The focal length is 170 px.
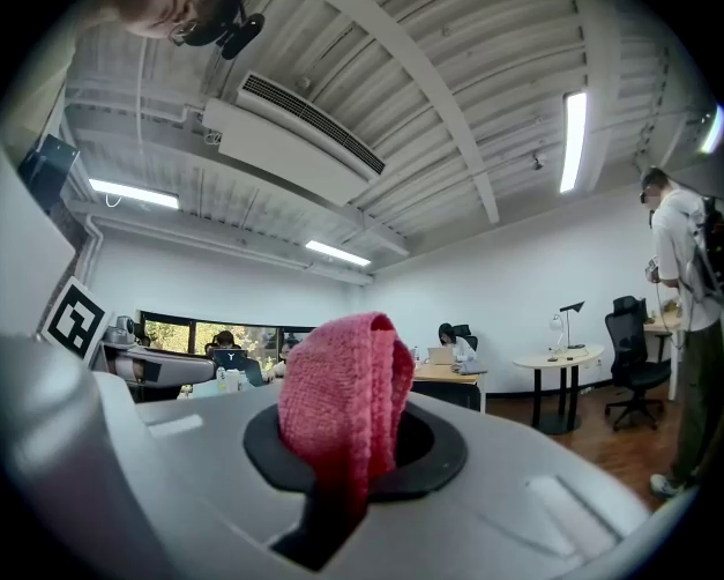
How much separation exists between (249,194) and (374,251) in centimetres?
261.1

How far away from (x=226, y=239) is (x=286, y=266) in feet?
3.511

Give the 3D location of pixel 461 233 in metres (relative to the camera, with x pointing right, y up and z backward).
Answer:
(1.645, 0.919, -2.572)

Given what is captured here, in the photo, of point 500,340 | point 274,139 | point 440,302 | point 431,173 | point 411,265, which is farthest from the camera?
point 411,265

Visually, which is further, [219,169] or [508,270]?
[508,270]

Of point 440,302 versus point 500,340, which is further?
point 440,302

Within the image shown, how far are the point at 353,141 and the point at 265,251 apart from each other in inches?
77.81

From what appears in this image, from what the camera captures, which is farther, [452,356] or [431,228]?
[431,228]

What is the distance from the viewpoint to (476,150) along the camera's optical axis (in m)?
1.142

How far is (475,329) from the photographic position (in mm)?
2330

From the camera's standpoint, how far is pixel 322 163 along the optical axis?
50.78 inches

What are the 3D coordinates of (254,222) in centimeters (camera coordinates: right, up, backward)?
(-175.1, 109.1, -245.8)

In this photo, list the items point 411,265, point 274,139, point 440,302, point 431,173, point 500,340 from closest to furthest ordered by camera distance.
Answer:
1. point 274,139
2. point 431,173
3. point 500,340
4. point 440,302
5. point 411,265

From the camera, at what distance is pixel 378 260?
3807 millimetres

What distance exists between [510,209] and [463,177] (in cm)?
102.1

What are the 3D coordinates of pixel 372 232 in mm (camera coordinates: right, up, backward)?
(157, 861, -2534)

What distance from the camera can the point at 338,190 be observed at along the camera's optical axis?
1.622 meters

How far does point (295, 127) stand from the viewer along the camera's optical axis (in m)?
0.980

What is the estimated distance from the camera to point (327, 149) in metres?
1.221

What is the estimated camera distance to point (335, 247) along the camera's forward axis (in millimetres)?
2371

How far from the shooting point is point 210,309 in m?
2.369

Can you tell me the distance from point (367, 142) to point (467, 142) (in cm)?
92.9

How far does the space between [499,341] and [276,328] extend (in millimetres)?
3816
